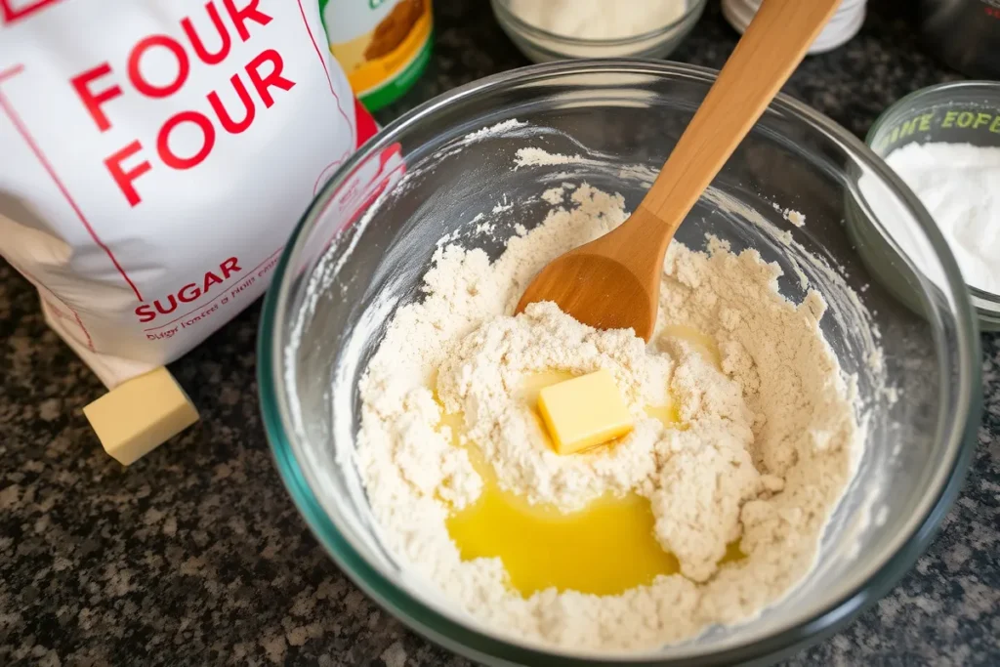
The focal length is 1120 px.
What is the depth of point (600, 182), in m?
0.40
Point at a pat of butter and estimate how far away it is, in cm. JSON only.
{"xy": [140, 415], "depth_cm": 37.3}
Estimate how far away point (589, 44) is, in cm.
41.6
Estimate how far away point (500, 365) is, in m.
0.37
